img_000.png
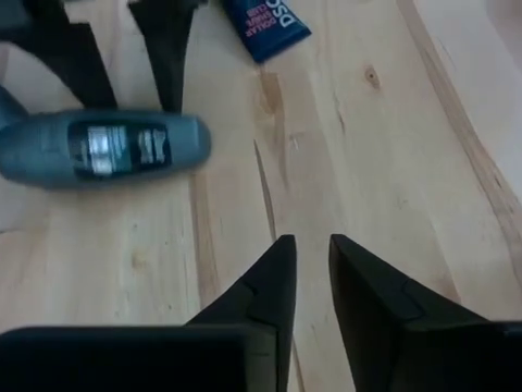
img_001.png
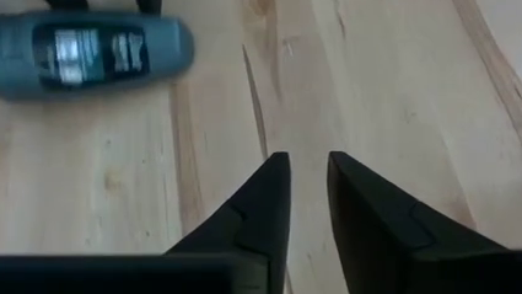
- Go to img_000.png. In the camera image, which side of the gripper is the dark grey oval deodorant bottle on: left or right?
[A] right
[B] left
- B
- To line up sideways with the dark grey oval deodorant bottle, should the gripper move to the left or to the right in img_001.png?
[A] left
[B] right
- A
